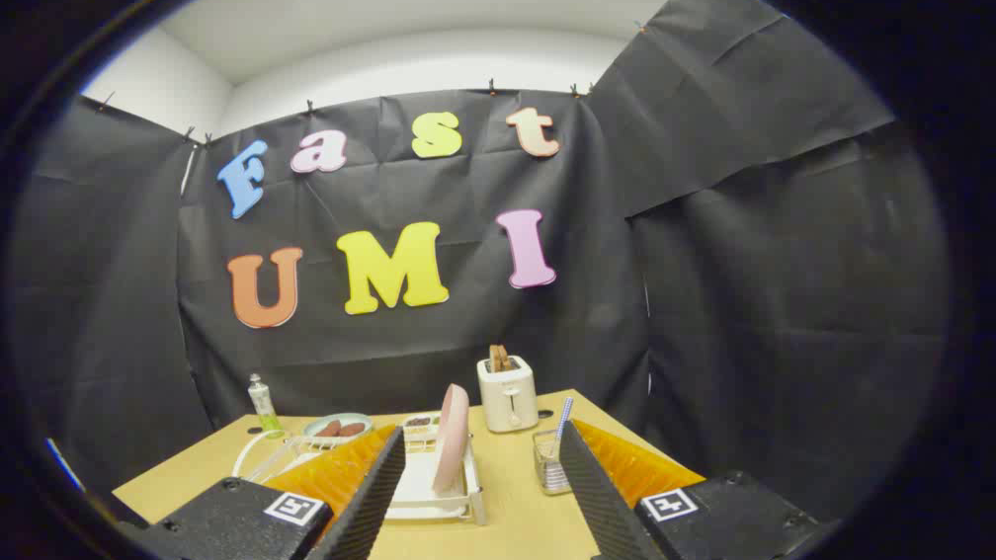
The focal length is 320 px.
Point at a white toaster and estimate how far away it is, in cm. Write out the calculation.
Pixel: (507, 387)
Edges: (481, 397), (533, 390)
Span in the image = √((533 − 481)² + (397 − 390)²) = 52 px
Real span ≈ 12.2 cm
Distance from the camera = focal length × real span ÷ span in the image = 320 × 12.2 ÷ 52 = 75.1 cm
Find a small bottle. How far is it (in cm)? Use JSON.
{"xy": [257, 390], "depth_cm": 64.9}
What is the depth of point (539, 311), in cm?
110.7
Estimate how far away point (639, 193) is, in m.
1.013
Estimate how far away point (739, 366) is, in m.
0.660
